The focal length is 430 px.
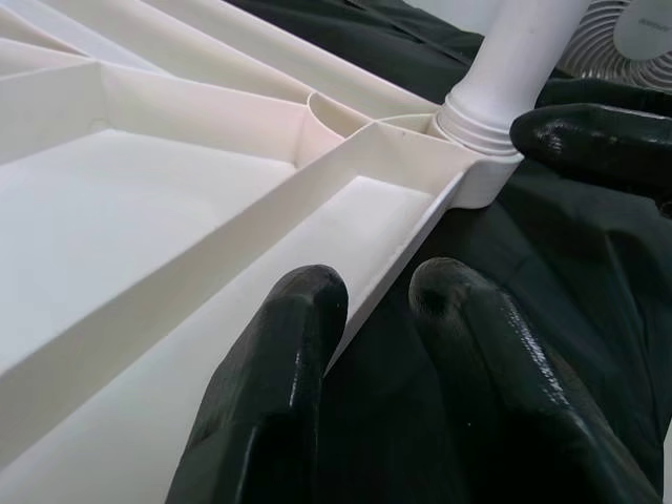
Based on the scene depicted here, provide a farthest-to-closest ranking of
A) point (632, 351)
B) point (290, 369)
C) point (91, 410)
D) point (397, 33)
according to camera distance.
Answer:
point (397, 33), point (632, 351), point (91, 410), point (290, 369)

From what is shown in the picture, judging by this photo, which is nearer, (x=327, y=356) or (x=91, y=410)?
(x=327, y=356)

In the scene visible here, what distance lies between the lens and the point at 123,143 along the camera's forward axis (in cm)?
19.8

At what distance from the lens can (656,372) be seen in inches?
6.87

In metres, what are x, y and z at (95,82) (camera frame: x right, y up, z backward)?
(-0.108, 0.076, -0.187)

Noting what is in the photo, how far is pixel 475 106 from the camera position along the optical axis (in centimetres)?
21.1

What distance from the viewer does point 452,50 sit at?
0.449m

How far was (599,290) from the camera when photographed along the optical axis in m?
0.204

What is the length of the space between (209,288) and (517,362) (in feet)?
0.352

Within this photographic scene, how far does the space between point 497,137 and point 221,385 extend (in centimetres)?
19.5

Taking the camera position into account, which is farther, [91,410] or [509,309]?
[91,410]

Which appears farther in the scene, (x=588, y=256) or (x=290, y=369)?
(x=588, y=256)

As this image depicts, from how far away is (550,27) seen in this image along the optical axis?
18.6 centimetres

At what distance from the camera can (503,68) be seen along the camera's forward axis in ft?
0.661

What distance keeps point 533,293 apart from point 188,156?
17.4cm

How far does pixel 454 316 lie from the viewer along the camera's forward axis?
0.248 feet

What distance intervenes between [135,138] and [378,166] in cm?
12.0

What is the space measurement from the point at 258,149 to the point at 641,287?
20.8 cm

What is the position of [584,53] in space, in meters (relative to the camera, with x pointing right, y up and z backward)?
(0.311, 0.249, -0.517)

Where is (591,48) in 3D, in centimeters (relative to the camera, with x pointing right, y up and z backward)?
(31.8, 25.2, -51.3)

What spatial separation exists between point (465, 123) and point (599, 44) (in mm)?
433

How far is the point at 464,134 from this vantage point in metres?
0.215

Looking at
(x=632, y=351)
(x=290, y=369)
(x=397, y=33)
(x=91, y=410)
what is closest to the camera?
(x=290, y=369)
